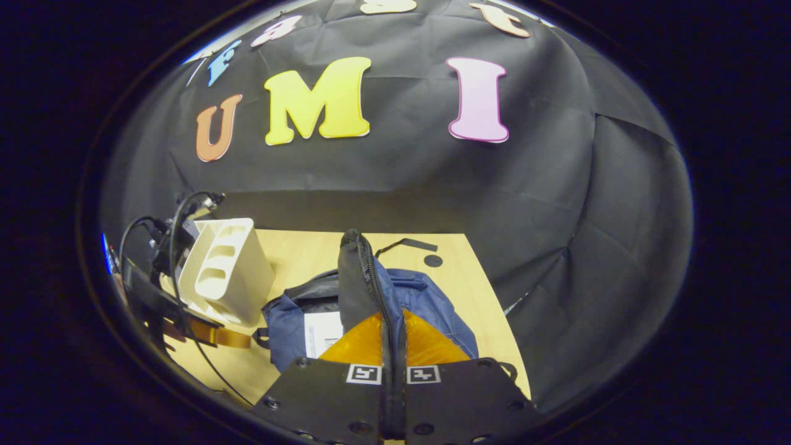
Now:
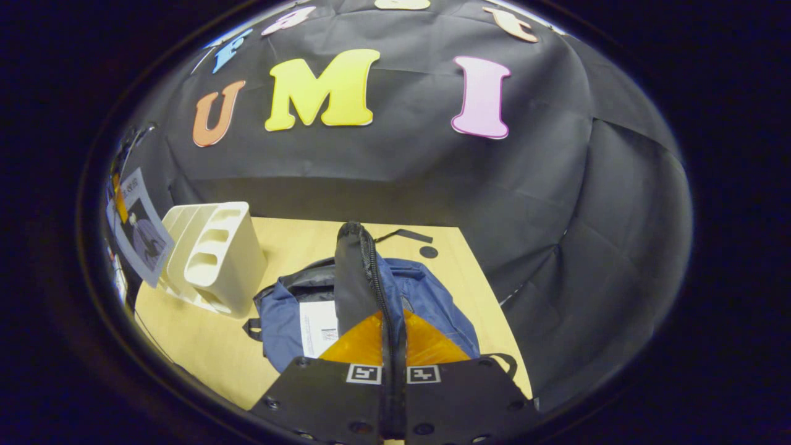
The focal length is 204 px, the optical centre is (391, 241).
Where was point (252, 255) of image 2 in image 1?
[259, 268]
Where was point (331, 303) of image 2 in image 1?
[336, 313]
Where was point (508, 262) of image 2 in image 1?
[515, 268]
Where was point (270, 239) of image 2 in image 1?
[276, 252]
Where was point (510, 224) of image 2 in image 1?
[516, 229]
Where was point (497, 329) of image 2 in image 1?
[499, 339]
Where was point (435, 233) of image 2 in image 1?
[440, 241]
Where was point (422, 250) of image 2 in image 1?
[427, 258]
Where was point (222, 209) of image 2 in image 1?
[228, 226]
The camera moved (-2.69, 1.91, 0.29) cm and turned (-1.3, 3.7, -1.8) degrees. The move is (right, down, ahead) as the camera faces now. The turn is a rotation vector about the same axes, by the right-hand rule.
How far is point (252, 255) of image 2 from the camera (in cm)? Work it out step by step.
Match in image 1: (259, 268)
Lens distortion: too large to triangulate
Depth ~ 41.5 cm
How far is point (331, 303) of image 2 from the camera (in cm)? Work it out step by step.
Match in image 1: (336, 313)
Lens distortion: too large to triangulate
Depth ~ 38.0 cm
